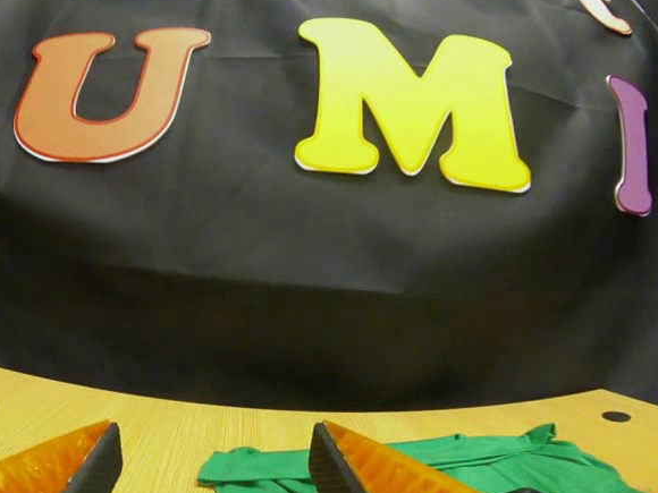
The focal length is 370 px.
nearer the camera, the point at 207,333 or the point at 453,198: The point at 207,333.
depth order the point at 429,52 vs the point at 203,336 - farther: The point at 429,52.
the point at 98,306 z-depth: 15.5 in.
